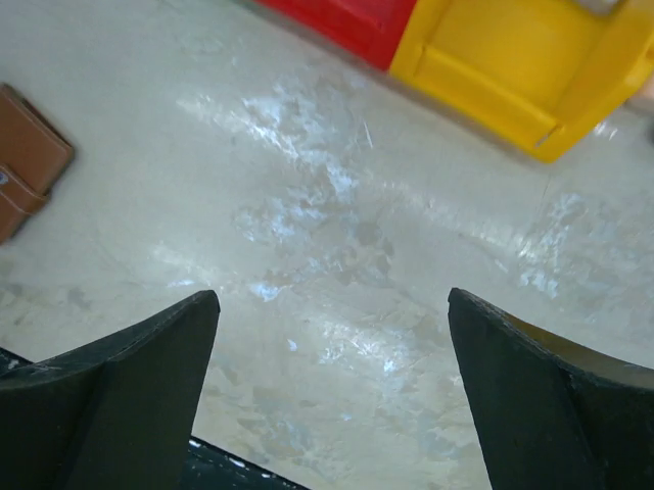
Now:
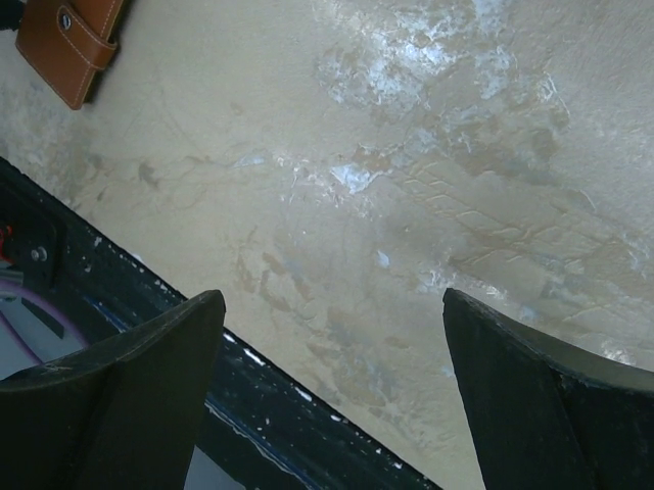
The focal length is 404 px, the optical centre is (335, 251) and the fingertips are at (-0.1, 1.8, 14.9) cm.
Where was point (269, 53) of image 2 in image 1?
[196, 207]
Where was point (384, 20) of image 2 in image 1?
[280, 192]
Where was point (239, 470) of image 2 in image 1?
out of view
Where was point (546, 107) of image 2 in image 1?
[381, 244]
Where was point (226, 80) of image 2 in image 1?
[158, 224]
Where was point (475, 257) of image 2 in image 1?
[353, 336]
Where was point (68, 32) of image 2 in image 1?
[4, 186]
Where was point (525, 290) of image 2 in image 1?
[385, 352]
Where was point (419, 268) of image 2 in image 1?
[318, 348]
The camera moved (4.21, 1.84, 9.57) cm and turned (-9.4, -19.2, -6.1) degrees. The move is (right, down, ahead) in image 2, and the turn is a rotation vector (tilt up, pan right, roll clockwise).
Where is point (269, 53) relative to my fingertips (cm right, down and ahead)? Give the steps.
Same point in image 1: (196, 207)
Lens distortion: small
Corrected for the turn = (196, 207) rotated by (9.4, 19.2, 6.1) degrees = (343, 135)
Parallax in y = 135 - 53 = 82 px
Pixels from centre = 135 - 251 = -116 px
Depth = (focal length * move down - pixels from centre * move ahead) / parallax = (404 * 1.84 - (-116) * 9.57) / 82 = (743.36 - (-1110.12)) / 82 = 1853.48 / 82 = 22.6 cm
Right of the camera = (x - centre x) * depth / focal length = (269 - 335) * 22.6 / 404 = -3.7 cm
Down from the camera = (y - centre y) * depth / focal length = (53 - 251) * 22.6 / 404 = -11.1 cm
From the fingertips = (right, down, depth) - fingertips = (-3.7, -11.1, 22.6) - (-0.1, 1.8, 14.9) = (-3.6, -12.9, 7.7) cm
Between the fingers? no
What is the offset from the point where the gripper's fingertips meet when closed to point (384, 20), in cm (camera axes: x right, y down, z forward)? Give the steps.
Same point in image 1: (280, 192)
Lens distortion: small
Corrected for the turn = (280, 192) rotated by (9.4, 19.2, 6.1) degrees = (428, 122)
Parallax in y = 122 - 20 = 102 px
Pixels from centre = 122 - 251 = -129 px
Depth = (focal length * move down - pixels from centre * move ahead) / parallax = (404 * 1.84 - (-129) * 9.57) / 102 = (743.36 - (-1234.53)) / 102 = 1977.89 / 102 = 19.4 cm
Right of the camera ≈ 2.4 cm
Down from the camera ≈ -11.3 cm
From the fingertips = (right, down, depth) - fingertips = (2.4, -11.3, 19.4) - (-0.1, 1.8, 14.9) = (2.5, -13.1, 4.5) cm
Between the fingers? no
